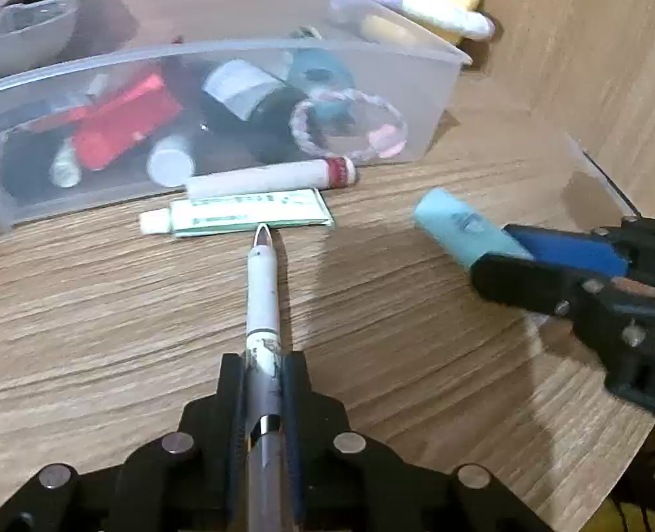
Depth of point x=112, y=447 from the viewer?
Estimated at 10.3 centimeters.
Calculate the distance from point x=112, y=447 to point x=419, y=439.
They're about 10.1 centimeters apart.
Let me know how far beyond point x=550, y=478 point x=314, y=196 sits along the viewing direction.
About 6.1 centimeters further away.
Point x=559, y=398 — depth?
I'd estimate 14.8 centimeters.
